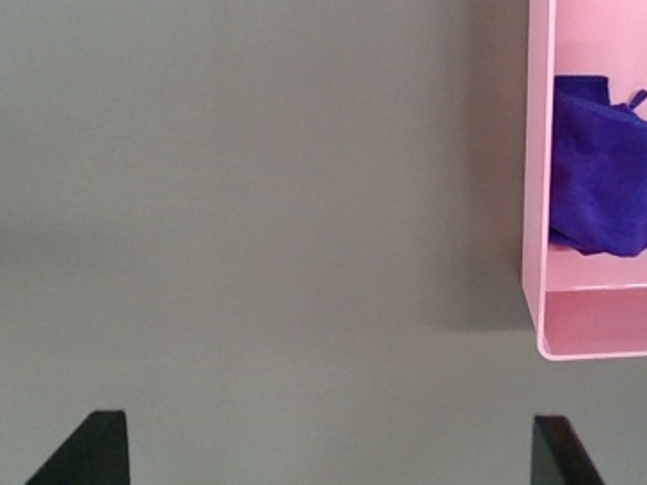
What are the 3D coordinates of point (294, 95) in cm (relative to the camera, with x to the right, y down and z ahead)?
(-2.4, -12.2, 56.5)

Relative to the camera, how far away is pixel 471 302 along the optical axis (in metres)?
0.624

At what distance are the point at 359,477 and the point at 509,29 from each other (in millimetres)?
448

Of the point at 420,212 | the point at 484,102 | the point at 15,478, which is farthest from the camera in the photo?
the point at 15,478

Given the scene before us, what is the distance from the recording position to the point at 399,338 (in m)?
0.641

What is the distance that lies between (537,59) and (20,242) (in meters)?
0.466

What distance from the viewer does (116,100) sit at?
0.575 m

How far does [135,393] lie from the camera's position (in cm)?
67.6

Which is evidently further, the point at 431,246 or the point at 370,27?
the point at 431,246

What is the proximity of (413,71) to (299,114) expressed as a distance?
0.101 metres

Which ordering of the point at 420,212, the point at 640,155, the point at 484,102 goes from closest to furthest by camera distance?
1. the point at 640,155
2. the point at 484,102
3. the point at 420,212

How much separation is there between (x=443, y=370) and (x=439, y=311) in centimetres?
6.1

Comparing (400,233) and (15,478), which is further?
(15,478)

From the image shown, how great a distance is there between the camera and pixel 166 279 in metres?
0.632

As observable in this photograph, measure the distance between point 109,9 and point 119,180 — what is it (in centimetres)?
14.2

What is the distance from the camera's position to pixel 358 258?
2.016 feet

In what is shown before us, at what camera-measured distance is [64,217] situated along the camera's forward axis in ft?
2.022

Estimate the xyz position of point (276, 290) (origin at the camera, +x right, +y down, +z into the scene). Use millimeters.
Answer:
(-41, 42, 630)

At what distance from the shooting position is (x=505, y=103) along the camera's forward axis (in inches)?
21.96

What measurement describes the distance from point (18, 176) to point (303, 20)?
0.278m

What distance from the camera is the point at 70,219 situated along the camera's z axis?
0.616m

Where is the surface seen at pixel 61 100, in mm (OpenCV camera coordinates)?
(-215, -118, 578)

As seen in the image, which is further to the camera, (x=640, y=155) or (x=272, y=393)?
(x=272, y=393)
